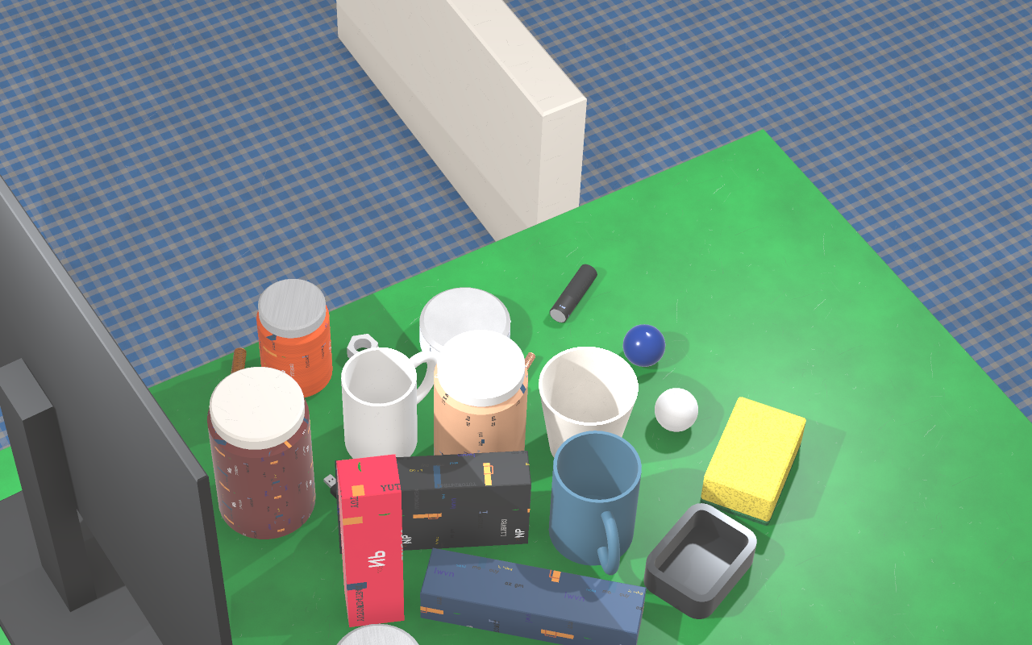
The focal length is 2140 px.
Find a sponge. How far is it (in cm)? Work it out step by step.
Position in the image: (753, 460)
Edge pixels: (731, 513), (773, 407)
Size in the image = √((773 - 731)² + (513 - 407)²) = 114 px
Physical size ≈ 10.6 cm
Distance from the camera = focal length · physical size / size in the image = 2140 · 10.6 / 114 = 199.0 cm
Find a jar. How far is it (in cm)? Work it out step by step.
Position in the image: (261, 452)
Edge pixels: (212, 457), (311, 448)
Size in the image = √((311 - 212)² + (457 - 448)²) = 99 px
Physical size ≈ 8.3 cm
Distance from the camera = focal length · physical size / size in the image = 2140 · 8.3 / 99 = 179.4 cm
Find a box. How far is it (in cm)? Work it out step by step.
Position in the image: (530, 601)
Edge pixels: (424, 582), (640, 622)
Size in the image = √((640 - 424)² + (622 - 582)²) = 220 px
Physical size ≈ 18.5 cm
Distance from the camera = focal length · physical size / size in the image = 2140 · 18.5 / 220 = 180.0 cm
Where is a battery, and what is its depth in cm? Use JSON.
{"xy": [573, 293], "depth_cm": 203.8}
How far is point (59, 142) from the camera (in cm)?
347.6
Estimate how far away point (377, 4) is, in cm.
341.6
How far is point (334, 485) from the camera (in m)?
1.896
